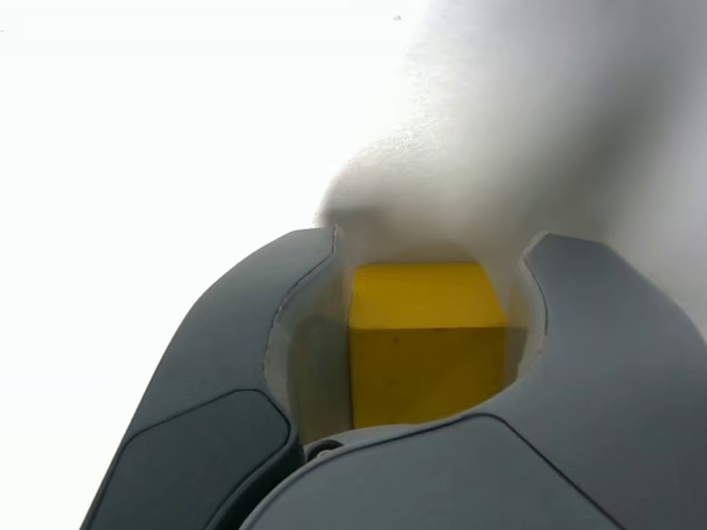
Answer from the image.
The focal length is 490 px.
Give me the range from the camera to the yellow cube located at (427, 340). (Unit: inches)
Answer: Approximately 4.6 inches.
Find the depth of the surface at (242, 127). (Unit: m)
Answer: Estimated at 0.143 meters.
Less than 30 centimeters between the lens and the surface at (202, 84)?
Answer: yep
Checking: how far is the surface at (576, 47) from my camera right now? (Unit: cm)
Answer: The camera is 12.9 centimeters from the surface at (576, 47).
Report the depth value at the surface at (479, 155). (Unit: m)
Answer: It's roughly 0.142 meters from the lens.
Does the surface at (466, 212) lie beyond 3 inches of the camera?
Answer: yep
